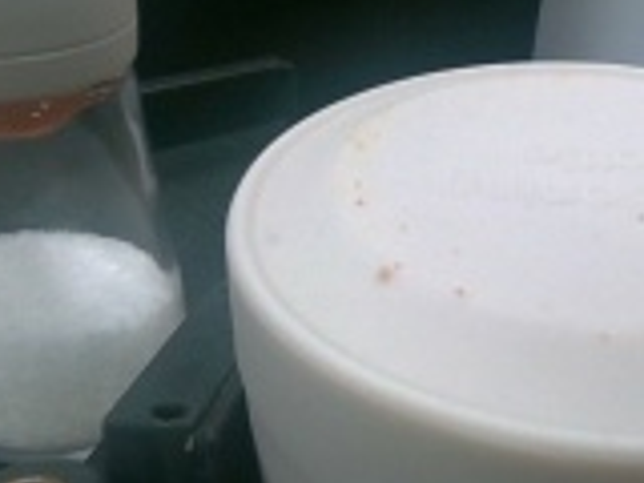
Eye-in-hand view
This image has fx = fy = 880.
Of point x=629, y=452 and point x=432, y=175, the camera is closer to point x=629, y=452.
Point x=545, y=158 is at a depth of 7.5 cm.
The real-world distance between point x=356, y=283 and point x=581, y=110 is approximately 3.3 cm.
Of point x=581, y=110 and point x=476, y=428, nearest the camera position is point x=476, y=428.
